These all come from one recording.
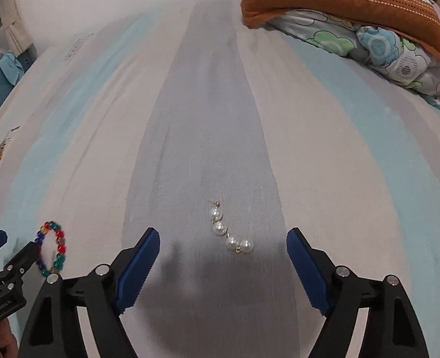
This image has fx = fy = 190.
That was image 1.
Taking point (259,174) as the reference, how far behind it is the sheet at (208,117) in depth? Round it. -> About 0.05 m
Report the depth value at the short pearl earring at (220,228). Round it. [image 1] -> About 0.16 m
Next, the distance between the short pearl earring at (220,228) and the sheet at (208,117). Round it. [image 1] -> About 0.14 m
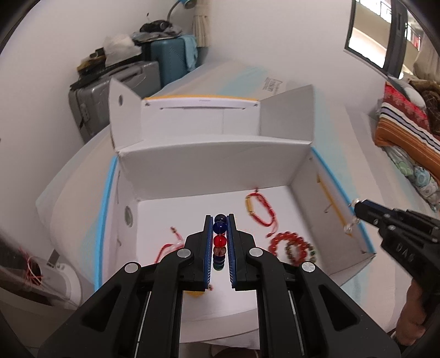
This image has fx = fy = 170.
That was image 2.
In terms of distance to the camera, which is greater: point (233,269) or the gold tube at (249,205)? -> The gold tube at (249,205)
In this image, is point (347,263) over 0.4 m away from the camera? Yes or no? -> No
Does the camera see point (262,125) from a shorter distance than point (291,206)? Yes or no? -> No
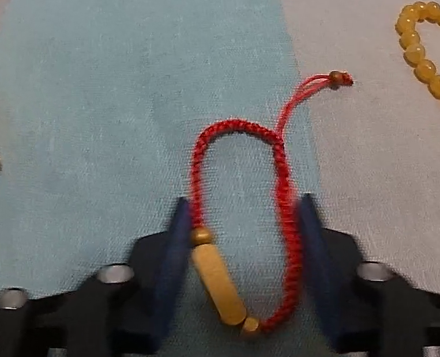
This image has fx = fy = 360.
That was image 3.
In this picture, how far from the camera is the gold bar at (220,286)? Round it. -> About 0.11 m
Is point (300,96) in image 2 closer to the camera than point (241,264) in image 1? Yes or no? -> No
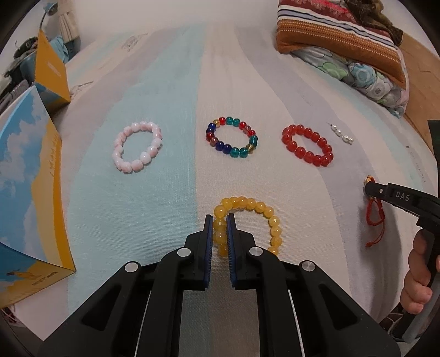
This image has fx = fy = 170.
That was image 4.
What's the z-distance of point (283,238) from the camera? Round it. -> About 0.13 m
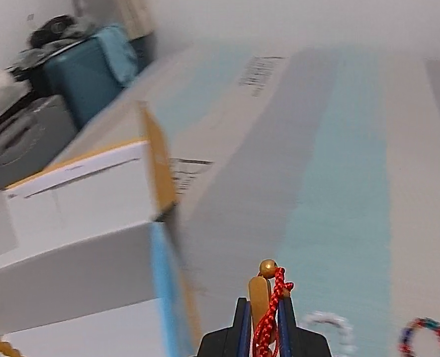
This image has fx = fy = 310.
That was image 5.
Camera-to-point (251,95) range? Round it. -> About 0.83 m
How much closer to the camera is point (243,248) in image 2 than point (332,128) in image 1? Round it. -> 0.14 m
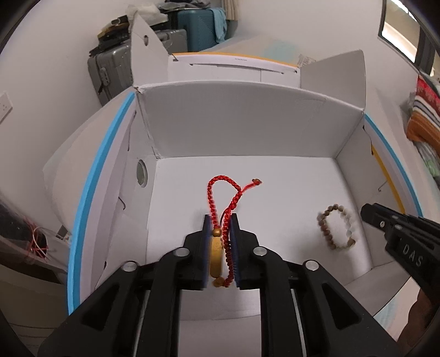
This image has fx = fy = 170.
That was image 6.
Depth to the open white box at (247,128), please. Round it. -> About 0.22 m
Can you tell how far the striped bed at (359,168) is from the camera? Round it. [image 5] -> About 0.50 m
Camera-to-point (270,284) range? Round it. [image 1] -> About 0.14 m
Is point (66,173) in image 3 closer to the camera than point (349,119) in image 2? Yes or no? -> Yes
